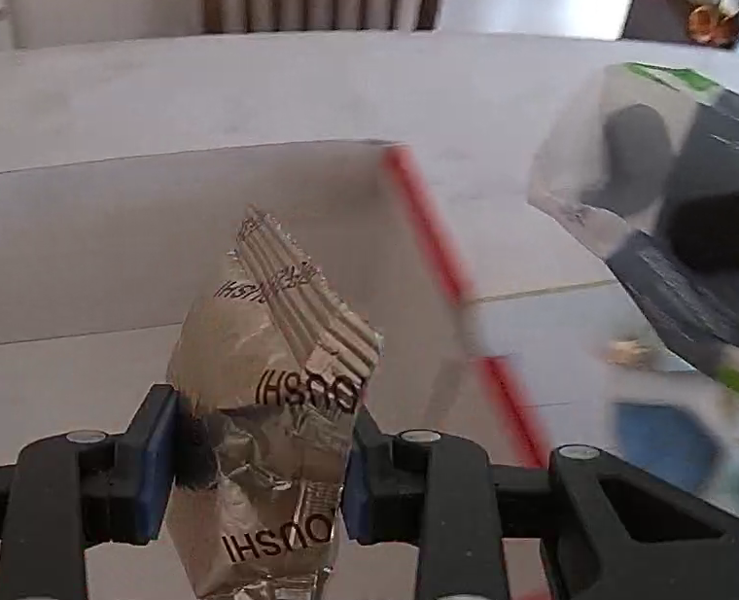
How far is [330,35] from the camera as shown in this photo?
611 millimetres

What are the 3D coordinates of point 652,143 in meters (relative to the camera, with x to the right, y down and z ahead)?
(0.082, -0.042, 0.193)

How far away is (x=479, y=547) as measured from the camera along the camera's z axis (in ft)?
0.253

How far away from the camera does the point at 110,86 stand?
524 mm

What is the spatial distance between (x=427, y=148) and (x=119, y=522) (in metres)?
0.451

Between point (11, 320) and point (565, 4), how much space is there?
1.433m

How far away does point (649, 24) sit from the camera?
101.52 inches

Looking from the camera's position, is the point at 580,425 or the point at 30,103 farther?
the point at 30,103

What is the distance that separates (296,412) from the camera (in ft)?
0.377

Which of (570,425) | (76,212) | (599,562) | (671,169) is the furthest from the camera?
(570,425)

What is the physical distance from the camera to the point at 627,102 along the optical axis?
0.198m

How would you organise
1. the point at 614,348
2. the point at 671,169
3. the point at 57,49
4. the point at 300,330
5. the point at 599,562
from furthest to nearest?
the point at 57,49 → the point at 614,348 → the point at 671,169 → the point at 300,330 → the point at 599,562

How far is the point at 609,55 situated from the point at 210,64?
1.260ft

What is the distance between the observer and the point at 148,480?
0.104m

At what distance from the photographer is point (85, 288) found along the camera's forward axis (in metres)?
0.346

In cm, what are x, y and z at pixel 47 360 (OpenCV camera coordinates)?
(-16.7, 3.4, 35.5)

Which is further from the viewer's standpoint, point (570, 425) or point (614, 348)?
point (614, 348)

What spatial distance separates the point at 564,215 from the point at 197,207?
0.190 m

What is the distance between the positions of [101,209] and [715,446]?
0.354 meters

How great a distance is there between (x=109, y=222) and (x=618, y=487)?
28.3 cm

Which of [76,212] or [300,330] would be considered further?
[76,212]

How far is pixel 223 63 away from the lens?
562 mm

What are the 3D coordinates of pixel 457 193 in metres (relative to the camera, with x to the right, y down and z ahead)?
(0.061, -0.072, 0.494)
